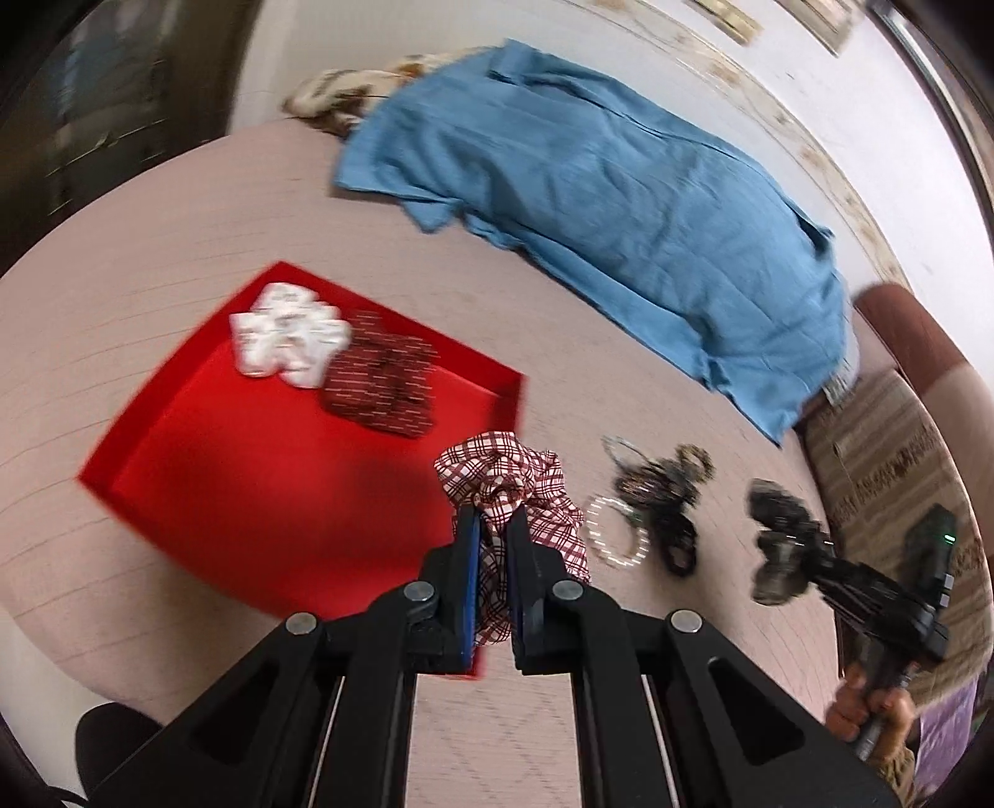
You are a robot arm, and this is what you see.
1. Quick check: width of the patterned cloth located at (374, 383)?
7.0 centimetres
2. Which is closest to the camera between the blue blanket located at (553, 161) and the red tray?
the red tray
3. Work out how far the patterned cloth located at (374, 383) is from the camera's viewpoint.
24.7 centimetres
